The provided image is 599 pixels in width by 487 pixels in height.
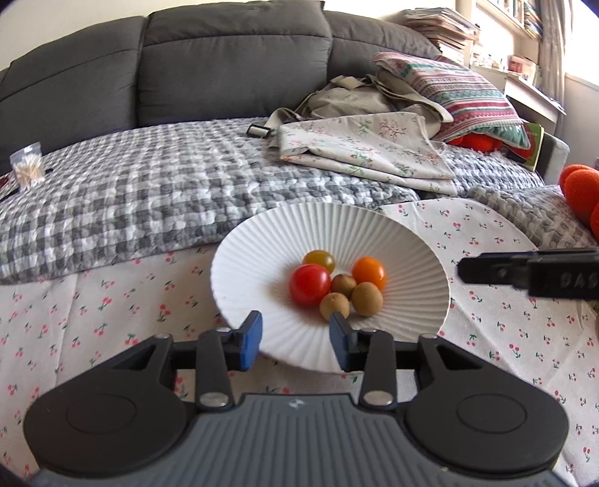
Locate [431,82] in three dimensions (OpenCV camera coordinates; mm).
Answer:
(332, -408, 527)

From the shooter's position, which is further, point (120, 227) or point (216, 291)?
point (120, 227)

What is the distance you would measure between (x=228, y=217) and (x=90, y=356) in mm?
218

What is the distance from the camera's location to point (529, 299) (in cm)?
24.8

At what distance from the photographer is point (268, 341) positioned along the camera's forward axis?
0.186 metres

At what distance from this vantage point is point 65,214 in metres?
0.268

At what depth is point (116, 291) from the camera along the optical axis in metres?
0.255

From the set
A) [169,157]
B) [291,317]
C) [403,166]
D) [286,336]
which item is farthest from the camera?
[403,166]

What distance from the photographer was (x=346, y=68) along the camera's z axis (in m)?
0.751

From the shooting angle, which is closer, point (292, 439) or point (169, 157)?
point (292, 439)

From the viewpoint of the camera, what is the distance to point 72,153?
0.495 m

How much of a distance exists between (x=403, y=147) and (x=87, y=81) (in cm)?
87.0

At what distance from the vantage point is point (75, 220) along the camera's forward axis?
0.886 feet

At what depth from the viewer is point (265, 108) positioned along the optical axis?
700 mm

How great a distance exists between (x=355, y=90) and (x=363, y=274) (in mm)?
609

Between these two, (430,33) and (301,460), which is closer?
(301,460)

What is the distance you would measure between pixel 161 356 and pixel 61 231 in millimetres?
317

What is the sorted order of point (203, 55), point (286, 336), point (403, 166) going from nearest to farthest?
point (286, 336)
point (403, 166)
point (203, 55)

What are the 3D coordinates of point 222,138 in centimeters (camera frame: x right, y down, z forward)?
(-14.7, -22.9, 52.2)

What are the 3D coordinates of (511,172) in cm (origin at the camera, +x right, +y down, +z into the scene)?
(55.0, -19.9, 52.8)

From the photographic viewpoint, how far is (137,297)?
0.250m

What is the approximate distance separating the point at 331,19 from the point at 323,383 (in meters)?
1.053

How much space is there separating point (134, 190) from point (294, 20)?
29.42 inches
